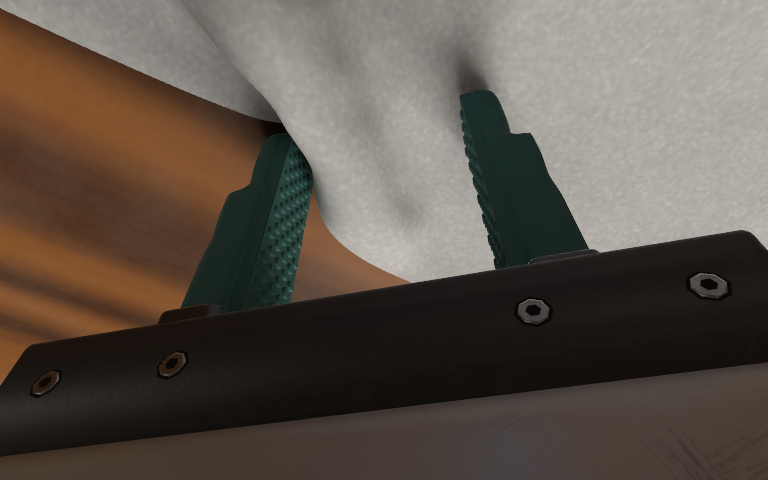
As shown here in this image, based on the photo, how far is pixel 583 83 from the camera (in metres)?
0.138

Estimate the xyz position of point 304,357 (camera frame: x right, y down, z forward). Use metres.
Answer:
(-0.011, 0.016, 0.063)

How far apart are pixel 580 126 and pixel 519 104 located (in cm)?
2.2

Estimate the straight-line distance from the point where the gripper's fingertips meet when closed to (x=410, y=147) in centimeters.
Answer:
0.9

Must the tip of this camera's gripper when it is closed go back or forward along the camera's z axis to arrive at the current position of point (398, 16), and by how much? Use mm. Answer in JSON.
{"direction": "back", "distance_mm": 24}

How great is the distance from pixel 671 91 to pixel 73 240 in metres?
0.212

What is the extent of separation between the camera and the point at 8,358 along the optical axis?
22.9cm

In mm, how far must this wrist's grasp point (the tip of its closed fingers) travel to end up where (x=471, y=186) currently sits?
36

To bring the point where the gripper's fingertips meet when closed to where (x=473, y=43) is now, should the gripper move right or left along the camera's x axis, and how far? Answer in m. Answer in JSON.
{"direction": "right", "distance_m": 0.026}

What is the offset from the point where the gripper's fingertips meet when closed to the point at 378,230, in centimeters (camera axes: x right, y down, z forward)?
(-0.1, 2.9, 0.3)

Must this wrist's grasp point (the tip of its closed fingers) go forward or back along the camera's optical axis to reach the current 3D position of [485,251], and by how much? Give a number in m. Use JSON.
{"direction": "forward", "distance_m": 0.033}

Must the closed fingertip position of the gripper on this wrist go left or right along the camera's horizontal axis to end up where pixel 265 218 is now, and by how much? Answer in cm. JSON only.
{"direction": "left", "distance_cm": 2.8}

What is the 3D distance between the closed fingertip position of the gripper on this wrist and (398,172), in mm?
11

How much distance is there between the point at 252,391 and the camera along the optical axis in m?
0.060

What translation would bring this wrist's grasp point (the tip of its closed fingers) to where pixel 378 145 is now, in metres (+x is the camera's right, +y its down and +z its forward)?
(-0.001, 0.004, -0.010)

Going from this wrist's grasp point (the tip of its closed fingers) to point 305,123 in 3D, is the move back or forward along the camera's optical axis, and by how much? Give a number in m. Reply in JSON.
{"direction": "back", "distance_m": 0.027}

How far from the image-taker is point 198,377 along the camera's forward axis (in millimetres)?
64

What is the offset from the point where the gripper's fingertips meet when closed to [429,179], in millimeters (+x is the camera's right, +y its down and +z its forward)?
(16, 11, 10)

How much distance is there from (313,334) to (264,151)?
8.8cm

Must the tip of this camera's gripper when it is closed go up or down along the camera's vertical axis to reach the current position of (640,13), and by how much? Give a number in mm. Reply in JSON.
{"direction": "up", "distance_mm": 29}
